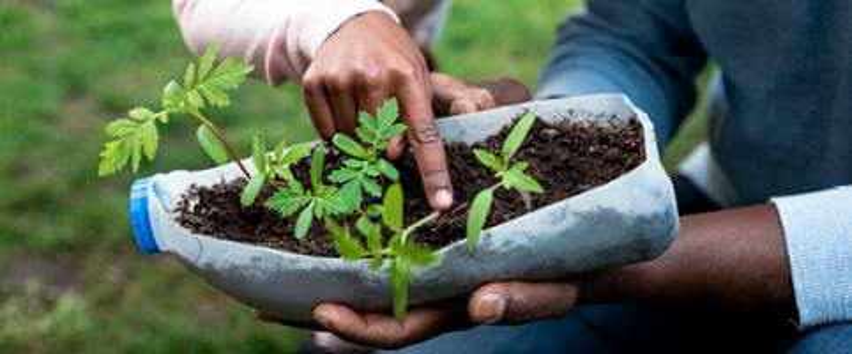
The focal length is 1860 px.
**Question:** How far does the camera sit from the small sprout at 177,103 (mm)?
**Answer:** 902 mm.

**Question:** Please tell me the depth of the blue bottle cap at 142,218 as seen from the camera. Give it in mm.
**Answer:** 925 mm.

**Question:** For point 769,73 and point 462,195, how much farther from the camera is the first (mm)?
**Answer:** 148 mm.

